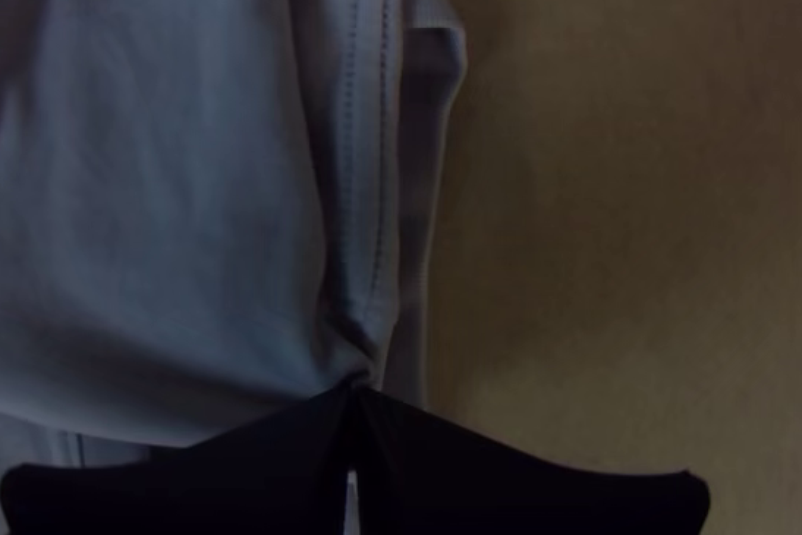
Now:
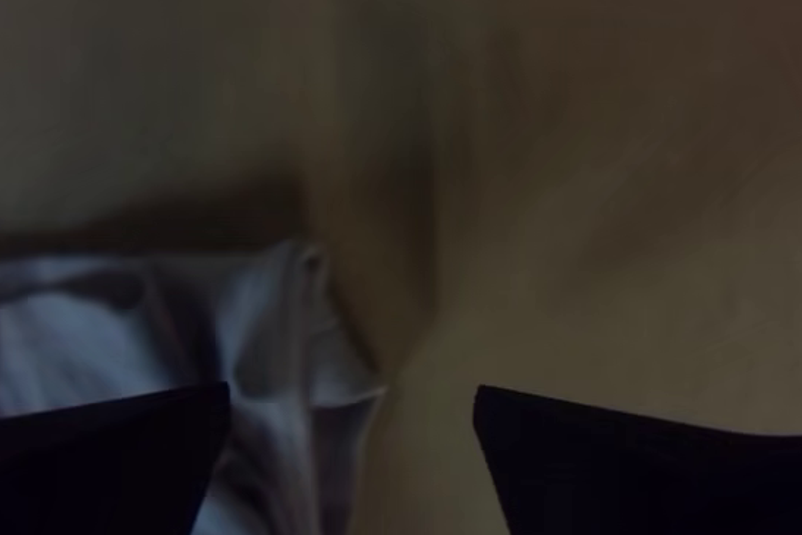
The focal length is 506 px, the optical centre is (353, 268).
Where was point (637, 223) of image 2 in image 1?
[664, 6]
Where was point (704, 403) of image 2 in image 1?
[759, 195]
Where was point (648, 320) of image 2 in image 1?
[693, 87]
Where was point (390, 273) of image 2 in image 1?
out of view
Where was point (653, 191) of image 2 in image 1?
out of view
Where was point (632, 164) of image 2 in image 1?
out of view
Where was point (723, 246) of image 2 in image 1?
[737, 51]
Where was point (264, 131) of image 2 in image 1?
out of view
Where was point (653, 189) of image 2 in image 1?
out of view
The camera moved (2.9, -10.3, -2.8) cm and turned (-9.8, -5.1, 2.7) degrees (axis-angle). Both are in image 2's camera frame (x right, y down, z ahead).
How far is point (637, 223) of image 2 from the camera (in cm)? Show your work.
Same point in image 1: (664, 6)
Lens distortion: too large to triangulate
Estimated depth ≈ 13.3 cm
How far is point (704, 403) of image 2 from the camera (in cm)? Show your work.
Same point in image 1: (759, 195)
Lens distortion: too large to triangulate
Estimated depth ≈ 14.4 cm
